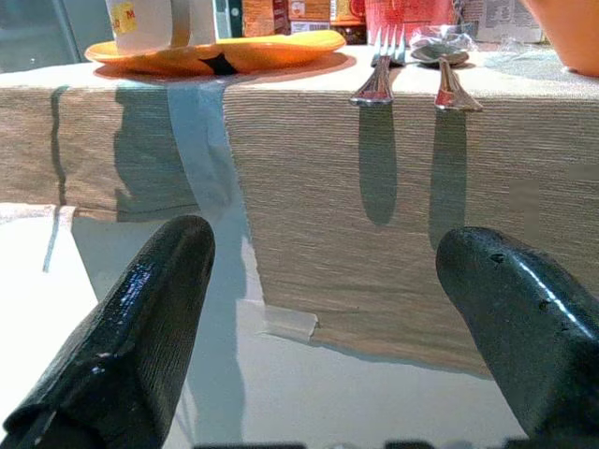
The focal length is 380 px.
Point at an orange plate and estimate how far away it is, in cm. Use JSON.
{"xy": [246, 55], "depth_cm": 25.3}
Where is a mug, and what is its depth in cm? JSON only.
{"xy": [146, 25], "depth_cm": 28.1}
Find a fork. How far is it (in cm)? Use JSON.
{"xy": [375, 93], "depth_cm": 18.4}
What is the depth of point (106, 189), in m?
0.29
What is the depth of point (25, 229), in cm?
31.4
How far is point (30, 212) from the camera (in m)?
0.32
